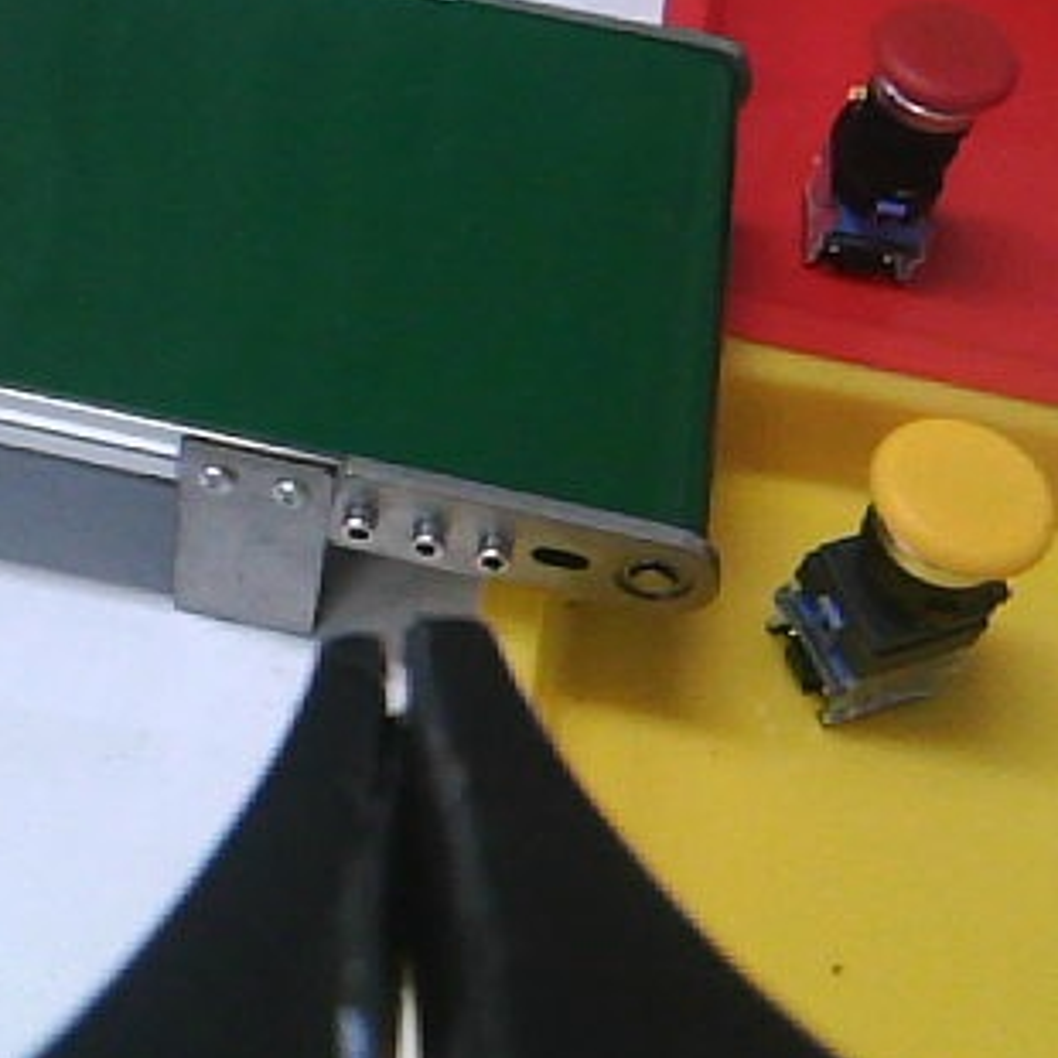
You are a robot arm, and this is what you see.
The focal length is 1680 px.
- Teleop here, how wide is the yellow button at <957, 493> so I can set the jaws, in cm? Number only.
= 3.6
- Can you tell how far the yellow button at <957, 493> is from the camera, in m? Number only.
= 0.345
